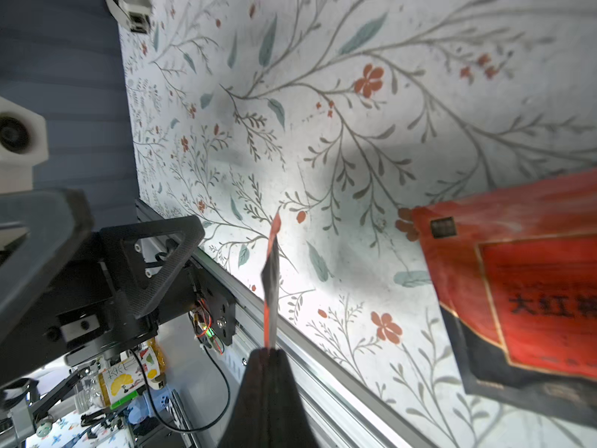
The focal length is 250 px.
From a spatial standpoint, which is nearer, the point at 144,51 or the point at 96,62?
the point at 144,51

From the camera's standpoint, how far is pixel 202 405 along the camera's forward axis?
45.6 centimetres

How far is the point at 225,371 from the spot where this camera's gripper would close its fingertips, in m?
0.302

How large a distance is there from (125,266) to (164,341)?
1.710 feet

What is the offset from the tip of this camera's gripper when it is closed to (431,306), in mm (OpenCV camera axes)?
(79, -9, 46)

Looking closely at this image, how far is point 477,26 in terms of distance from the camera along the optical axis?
0.349 feet

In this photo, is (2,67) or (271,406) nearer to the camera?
(271,406)

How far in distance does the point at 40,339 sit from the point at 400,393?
8.04 inches

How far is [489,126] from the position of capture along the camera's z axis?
110mm

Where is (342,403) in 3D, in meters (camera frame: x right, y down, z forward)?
(0.032, 0.130, 0.203)

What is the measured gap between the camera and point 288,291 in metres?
0.219

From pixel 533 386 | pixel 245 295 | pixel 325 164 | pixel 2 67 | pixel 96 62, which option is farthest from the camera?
pixel 96 62

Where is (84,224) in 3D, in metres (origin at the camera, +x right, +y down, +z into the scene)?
(-0.069, 0.000, 0.073)

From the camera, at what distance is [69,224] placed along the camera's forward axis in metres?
0.071

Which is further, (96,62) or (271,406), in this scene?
(96,62)

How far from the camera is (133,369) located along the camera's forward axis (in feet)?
1.859

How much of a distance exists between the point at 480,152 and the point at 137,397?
0.846 meters

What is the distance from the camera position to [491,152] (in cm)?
11.2

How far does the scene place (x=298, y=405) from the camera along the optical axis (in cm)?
6.7

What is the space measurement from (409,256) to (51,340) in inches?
7.71

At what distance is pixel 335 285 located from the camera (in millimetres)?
182

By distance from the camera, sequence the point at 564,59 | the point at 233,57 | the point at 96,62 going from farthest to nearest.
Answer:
the point at 96,62 > the point at 233,57 > the point at 564,59

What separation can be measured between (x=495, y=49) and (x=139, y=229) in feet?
0.695

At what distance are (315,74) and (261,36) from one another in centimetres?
6.2

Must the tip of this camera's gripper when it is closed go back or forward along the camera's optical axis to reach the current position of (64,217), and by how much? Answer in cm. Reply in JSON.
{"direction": "back", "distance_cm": 2.5}

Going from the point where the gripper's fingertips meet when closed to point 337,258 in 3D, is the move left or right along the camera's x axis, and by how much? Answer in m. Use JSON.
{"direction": "right", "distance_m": 0.036}

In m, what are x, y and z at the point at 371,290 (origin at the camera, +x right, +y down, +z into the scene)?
(0.044, 0.038, 0.163)
